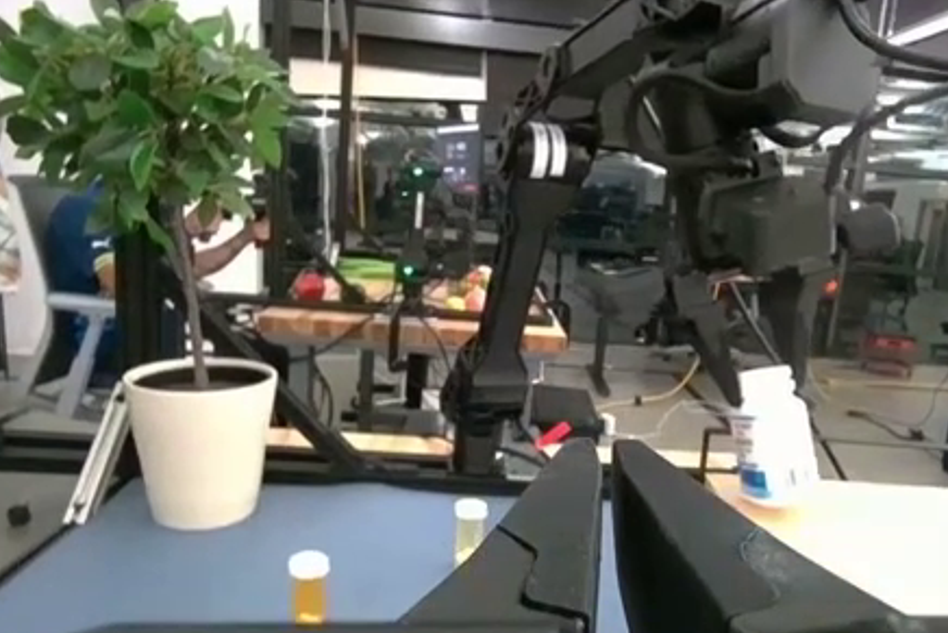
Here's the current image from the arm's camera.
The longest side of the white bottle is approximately 0.09 m.
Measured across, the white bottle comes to 0.04 m.
